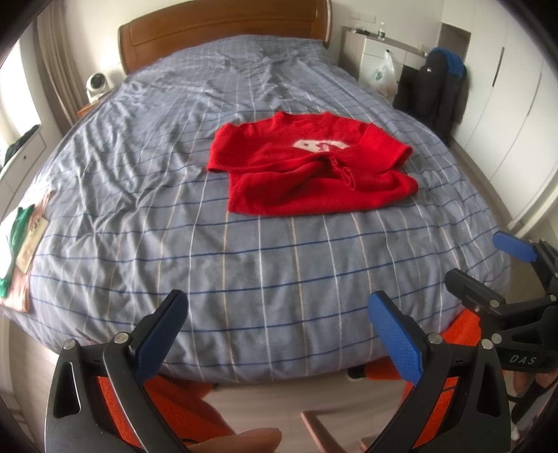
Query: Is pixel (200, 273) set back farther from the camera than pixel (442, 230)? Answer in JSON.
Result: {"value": false}
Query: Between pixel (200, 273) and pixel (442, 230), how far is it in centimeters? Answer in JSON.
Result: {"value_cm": 43.2}
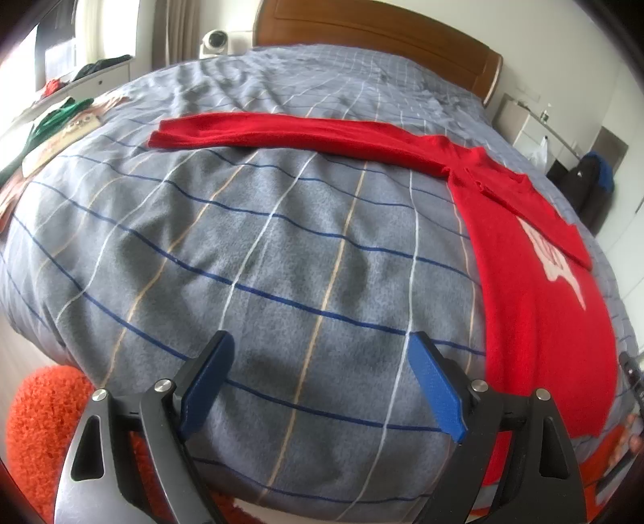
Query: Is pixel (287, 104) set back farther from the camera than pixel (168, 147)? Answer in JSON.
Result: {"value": true}
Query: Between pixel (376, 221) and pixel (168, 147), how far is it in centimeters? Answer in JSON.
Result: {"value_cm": 20.9}
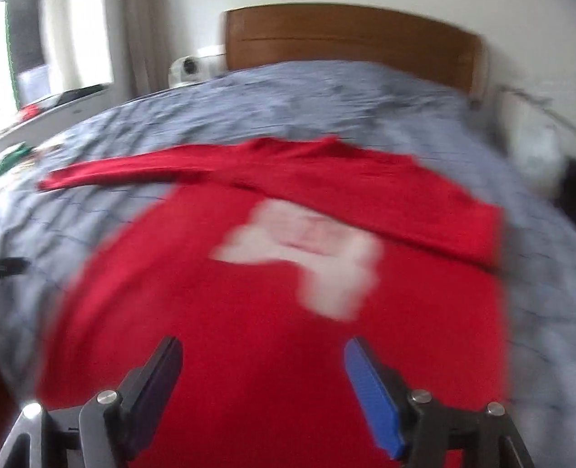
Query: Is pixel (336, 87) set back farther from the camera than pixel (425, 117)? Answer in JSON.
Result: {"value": true}
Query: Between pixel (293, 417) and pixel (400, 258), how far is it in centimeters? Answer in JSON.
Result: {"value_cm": 15.2}
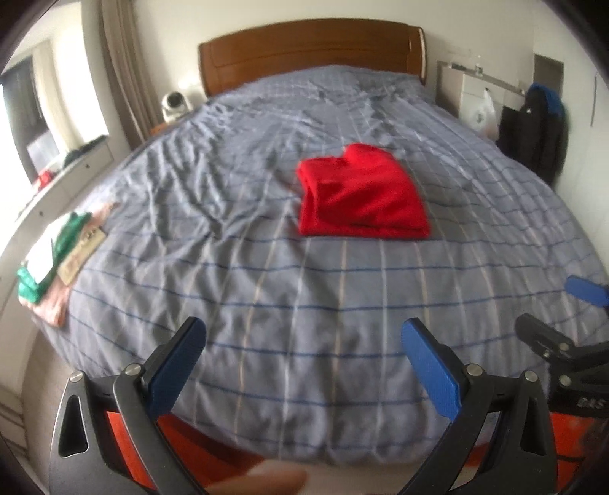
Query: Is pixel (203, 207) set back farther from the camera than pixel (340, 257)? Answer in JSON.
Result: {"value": true}
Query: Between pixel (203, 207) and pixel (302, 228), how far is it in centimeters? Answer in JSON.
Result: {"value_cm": 21.3}
